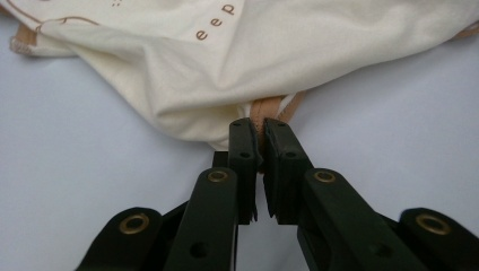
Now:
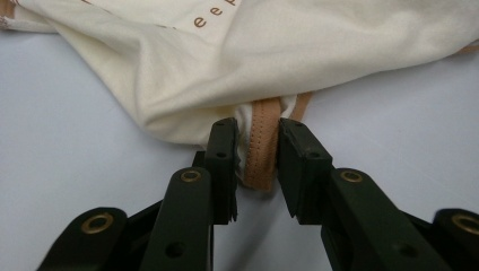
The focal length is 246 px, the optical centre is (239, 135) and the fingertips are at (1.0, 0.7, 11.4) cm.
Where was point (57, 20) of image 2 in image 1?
[73, 42]
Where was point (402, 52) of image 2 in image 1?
[400, 44]
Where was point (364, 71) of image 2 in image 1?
[363, 65]
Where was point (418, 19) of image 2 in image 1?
[414, 11]
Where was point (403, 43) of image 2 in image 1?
[401, 36]
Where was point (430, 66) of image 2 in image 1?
[429, 52]
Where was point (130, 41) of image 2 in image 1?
[136, 48]
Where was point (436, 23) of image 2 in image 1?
[431, 13]
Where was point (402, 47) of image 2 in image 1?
[400, 40]
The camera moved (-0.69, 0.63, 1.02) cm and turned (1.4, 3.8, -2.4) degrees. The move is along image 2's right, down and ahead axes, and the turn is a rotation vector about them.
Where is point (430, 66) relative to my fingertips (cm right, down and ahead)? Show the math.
Same point in image 1: (429, 52)
Lens distortion: small
Without the rotation = (429, 52) rotated by (-1.4, -3.8, 2.4) degrees = (406, 70)
Disparity in x = 406 - 430 = -24 px
Pixels from centre = 406 - 239 = 167 px
Depth = (focal length * move right - pixels from centre * move ahead) / disparity = (246 * (-0.69) - 167 * 1.02) / (-24) = (-169.74 - 170.34) / (-24) = -340.08 / (-24) = 14.2 cm
Right of the camera: about 11.2 cm
Down from the camera: about -4.1 cm
Offset = (right, down, depth) - fingertips = (11.2, -4.1, 14.2) - (1.0, 0.7, 11.4) = (10.2, -4.8, 2.8) cm
Would the fingertips close on that exact spot? no
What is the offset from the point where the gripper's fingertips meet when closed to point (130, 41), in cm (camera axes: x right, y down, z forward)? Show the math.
Same point in image 1: (136, 48)
Lens distortion: small
Without the rotation = (136, 48) rotated by (-1.4, -3.8, 2.4) degrees = (121, 48)
Disparity in x = 121 - 130 = -9 px, too small to triangulate
Depth by eye: about 13.0 cm
Right of the camera = (x - centre x) * depth / focal length = (130 - 239) * 13.0 / 246 = -5.8 cm
Down from the camera = (y - centre y) * depth / focal length = (41 - 135) * 13.0 / 246 = -5.0 cm
Offset = (right, down, depth) - fingertips = (-5.8, -5.0, 13.0) - (1.0, 0.7, 11.4) = (-6.8, -5.7, 1.6) cm
Would the fingertips close on that exact spot? no
